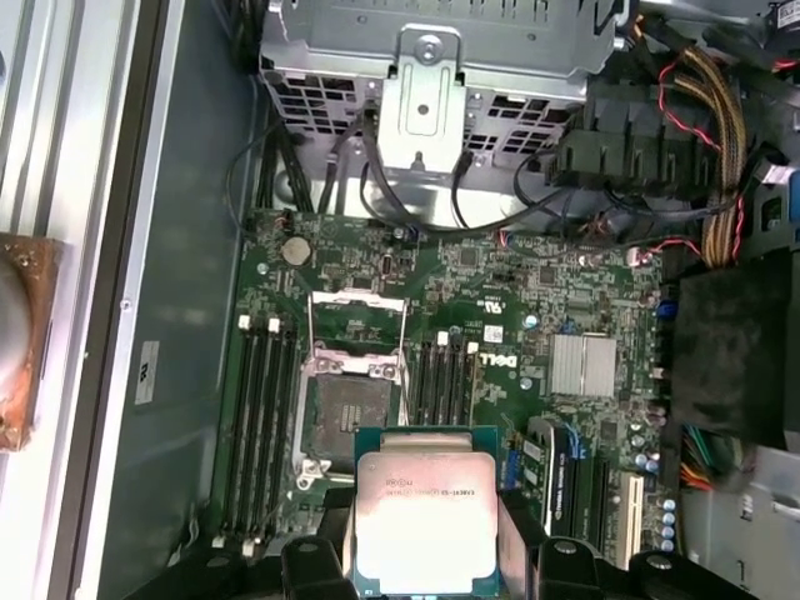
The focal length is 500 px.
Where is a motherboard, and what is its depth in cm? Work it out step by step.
Pixel: (370, 324)
Edges: (226, 377), (648, 409)
Span in the image = sqrt((648 - 226)^2 + (409 - 377)^2) = 423 px
True span ≈ 29.9 cm
Depth = focal length * true span / span in the image = 500 * 29.9 / 423 = 35.3 cm
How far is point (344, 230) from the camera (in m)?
0.360
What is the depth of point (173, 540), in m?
0.296
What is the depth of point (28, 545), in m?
0.357
